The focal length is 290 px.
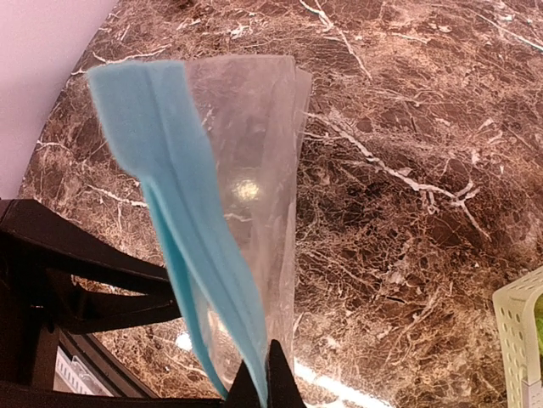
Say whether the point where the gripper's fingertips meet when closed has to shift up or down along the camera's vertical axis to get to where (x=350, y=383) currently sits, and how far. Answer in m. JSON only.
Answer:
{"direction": "down", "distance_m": 0.110}

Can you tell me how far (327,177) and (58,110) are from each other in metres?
0.544

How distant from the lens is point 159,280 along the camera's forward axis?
0.303 feet

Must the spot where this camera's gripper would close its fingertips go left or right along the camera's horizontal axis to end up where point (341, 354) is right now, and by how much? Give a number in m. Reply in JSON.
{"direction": "right", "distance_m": 0.069}

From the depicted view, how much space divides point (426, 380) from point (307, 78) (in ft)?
1.062

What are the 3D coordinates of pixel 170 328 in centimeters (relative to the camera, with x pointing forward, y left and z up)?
(28.9, 10.3, -13.6)

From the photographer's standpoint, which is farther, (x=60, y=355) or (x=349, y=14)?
(x=60, y=355)

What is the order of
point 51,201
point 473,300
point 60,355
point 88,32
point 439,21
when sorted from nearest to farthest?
point 473,300
point 439,21
point 60,355
point 51,201
point 88,32

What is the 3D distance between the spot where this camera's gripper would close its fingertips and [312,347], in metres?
0.171

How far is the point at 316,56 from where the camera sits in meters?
0.298

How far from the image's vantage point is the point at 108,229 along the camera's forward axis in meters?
0.347

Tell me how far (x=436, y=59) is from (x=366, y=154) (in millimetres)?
143

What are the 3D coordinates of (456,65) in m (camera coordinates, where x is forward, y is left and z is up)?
(0.243, -0.208, 0.150)

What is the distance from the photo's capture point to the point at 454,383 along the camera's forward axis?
18.9 cm

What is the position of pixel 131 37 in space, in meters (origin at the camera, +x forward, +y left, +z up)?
(0.429, 0.238, 0.300)

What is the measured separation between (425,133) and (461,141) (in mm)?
39

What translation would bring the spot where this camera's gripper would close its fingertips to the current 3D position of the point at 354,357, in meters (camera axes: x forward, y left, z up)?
(0.133, -0.080, -0.084)

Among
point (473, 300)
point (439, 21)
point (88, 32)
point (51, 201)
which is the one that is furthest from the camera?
point (88, 32)

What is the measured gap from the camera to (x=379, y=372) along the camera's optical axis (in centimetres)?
21.6

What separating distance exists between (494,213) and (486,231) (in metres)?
0.019

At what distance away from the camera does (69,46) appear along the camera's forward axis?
481 millimetres

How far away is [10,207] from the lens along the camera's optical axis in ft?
0.250

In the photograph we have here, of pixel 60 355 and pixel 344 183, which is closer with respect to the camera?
pixel 344 183

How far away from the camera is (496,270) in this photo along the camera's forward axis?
0.198 meters

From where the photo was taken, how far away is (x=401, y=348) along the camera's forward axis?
8.44 inches

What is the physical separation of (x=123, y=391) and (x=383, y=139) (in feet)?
1.396

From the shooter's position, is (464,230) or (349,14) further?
(349,14)
